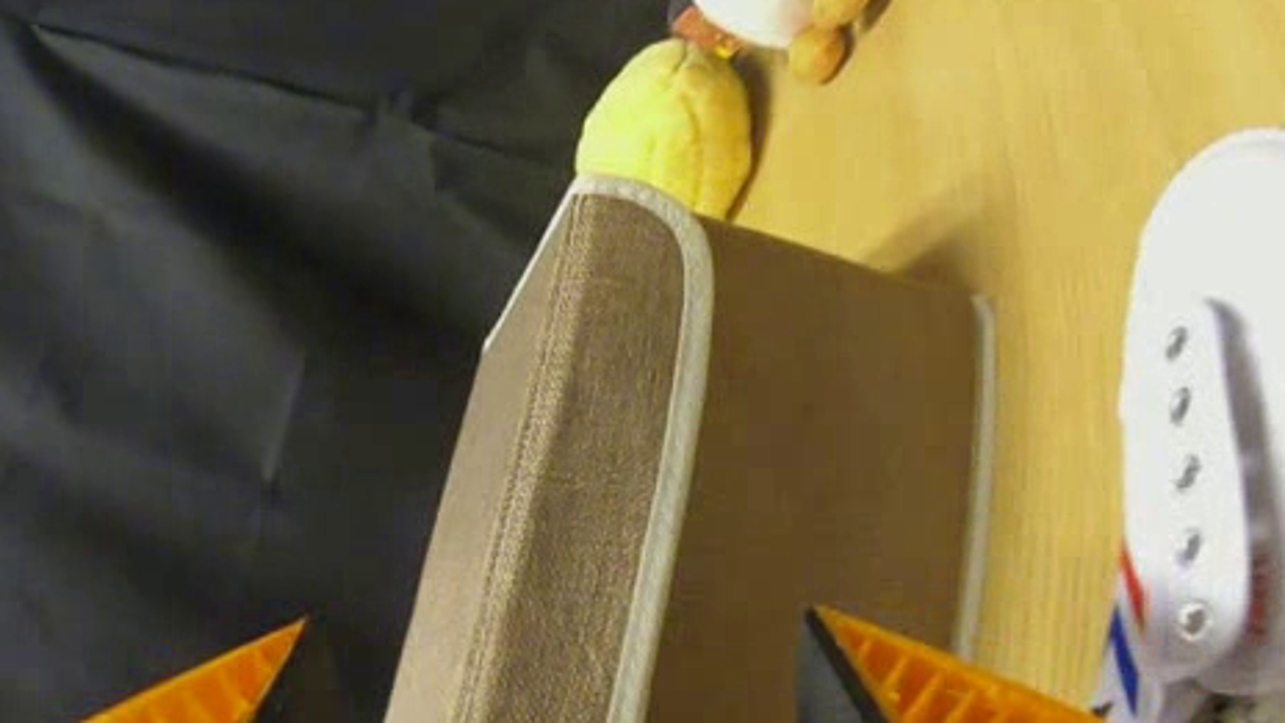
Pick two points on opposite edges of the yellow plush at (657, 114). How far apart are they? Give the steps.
Actual size ≈ 11.2 cm
Edges: (602, 95), (751, 147)
Apparent size = √((751 − 602)² + (147 − 95)²) = 158 px
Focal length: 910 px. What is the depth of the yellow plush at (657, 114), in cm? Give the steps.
Depth = focal length × actual size ÷ apparent size = 910 × 11.2 ÷ 158 = 64.5 cm
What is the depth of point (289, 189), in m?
1.181
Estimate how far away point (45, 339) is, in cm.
103.9
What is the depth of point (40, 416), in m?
0.997
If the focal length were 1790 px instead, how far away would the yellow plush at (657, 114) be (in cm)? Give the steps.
Depth = focal length × actual size ÷ apparent size = 1790 × 11.2 ÷ 158 = 126.9 cm
